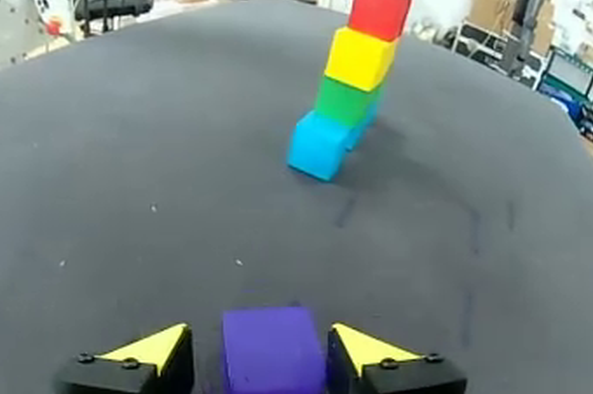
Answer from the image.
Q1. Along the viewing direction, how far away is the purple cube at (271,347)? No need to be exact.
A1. 0.10 m

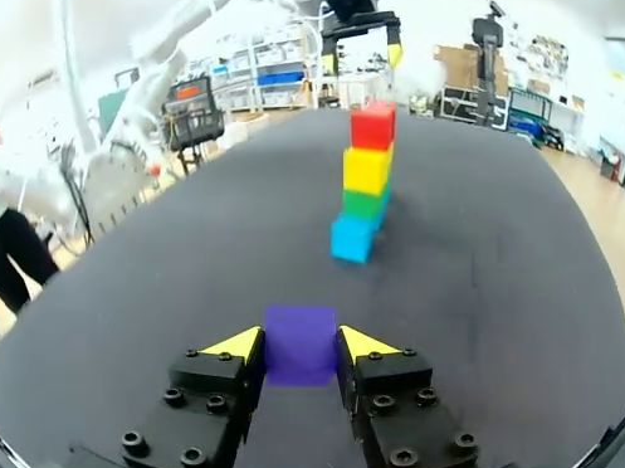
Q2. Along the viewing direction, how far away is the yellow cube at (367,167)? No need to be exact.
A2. 0.20 m

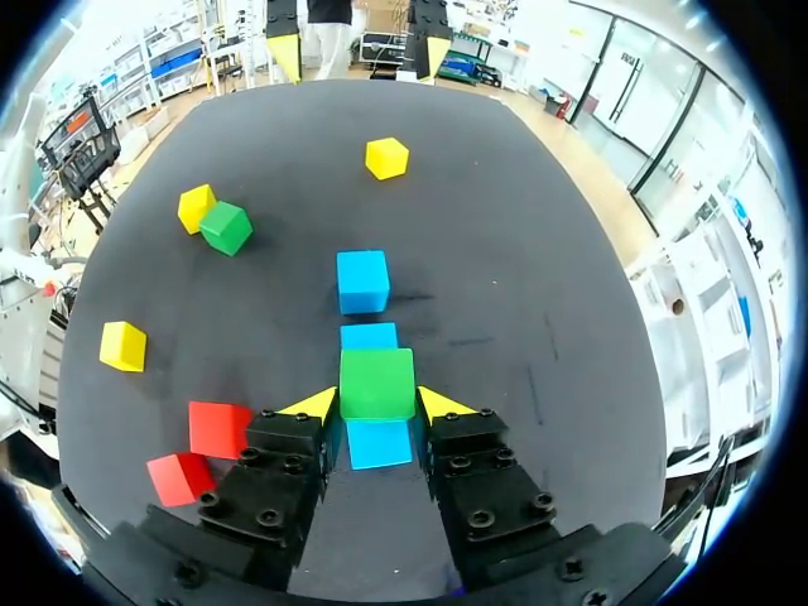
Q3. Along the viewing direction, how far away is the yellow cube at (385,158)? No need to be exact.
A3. 0.23 m

